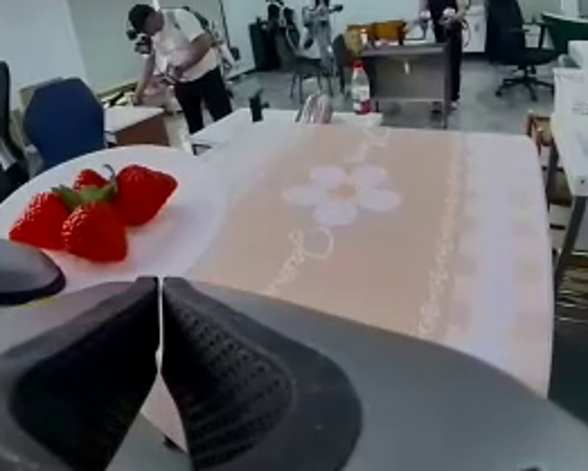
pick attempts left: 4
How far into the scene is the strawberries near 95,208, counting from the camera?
roughly 138mm
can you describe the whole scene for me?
it's a wide view of a workspace room with desks, office chairs and a couple of people in the background. up close there's a table with a pale cover that has a white flower on it, and some red strawberries on a white plate to the left. the dark fingers of a gripper show at the bottom.
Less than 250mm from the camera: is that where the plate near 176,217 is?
yep
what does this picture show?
a gripper is over a table with a flower-patterned cover and a white plate of red strawberries, with people and desks in the room behind.
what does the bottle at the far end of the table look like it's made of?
clear plastic
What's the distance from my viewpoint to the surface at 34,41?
roughly 2676mm
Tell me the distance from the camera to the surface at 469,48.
roughly 4205mm
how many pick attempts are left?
4 attempts
